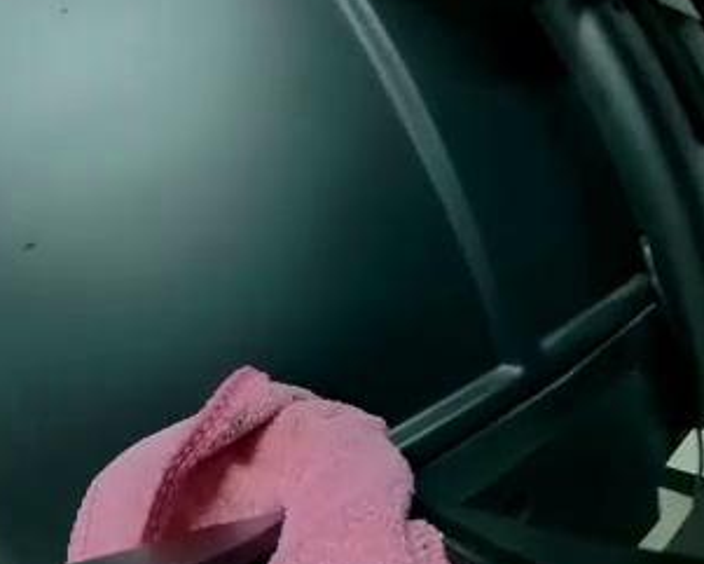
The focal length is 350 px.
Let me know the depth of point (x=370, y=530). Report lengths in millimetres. 70 mm
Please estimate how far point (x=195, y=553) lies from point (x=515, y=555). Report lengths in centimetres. 6.7 cm
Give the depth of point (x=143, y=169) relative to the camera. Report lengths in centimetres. 15.3 cm
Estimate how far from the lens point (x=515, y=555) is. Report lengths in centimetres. 5.3 cm
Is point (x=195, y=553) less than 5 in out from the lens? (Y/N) Y
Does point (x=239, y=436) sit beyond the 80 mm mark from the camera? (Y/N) Y
